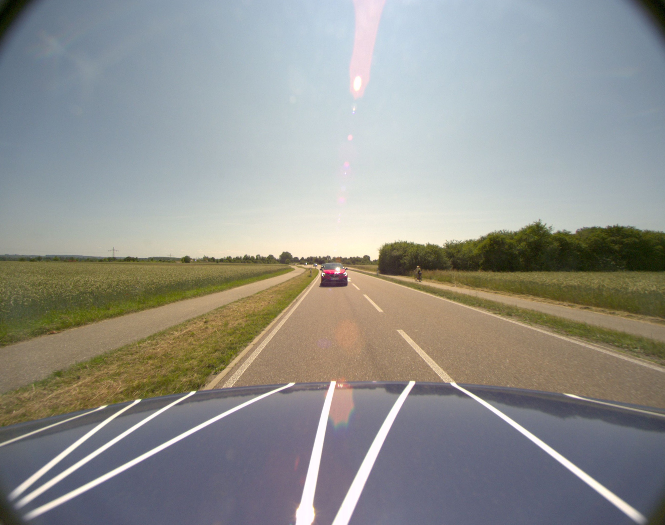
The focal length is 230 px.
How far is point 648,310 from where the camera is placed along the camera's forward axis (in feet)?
28.5

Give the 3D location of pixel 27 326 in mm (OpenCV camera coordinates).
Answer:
(-8628, 1739, 6581)

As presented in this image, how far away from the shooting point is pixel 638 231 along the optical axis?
32337 millimetres

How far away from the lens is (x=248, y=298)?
12118 mm

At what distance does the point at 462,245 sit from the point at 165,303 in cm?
3884

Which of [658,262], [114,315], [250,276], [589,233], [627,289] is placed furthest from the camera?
[589,233]

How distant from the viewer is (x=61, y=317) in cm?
731

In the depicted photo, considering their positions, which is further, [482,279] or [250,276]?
[250,276]

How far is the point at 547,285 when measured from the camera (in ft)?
41.6

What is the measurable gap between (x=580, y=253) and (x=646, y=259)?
8823 mm

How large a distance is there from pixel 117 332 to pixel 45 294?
4720 millimetres

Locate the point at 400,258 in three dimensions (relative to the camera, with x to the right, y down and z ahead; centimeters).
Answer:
(1081, -103, 3803)

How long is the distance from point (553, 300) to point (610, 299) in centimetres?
245

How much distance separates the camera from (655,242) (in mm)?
31841

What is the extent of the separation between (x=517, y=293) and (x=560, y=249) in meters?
27.1

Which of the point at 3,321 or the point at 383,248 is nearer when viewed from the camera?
the point at 3,321

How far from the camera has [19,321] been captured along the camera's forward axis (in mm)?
6479

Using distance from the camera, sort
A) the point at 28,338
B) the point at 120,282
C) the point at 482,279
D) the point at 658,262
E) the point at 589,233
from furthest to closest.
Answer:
the point at 589,233 → the point at 658,262 → the point at 482,279 → the point at 120,282 → the point at 28,338

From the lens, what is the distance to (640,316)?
8811mm

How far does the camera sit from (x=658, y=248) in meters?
30.7

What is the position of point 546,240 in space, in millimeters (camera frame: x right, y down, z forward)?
(30139, -3459, 33058)

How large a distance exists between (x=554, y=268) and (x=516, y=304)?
94.2ft

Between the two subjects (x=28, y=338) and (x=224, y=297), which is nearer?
(x=28, y=338)
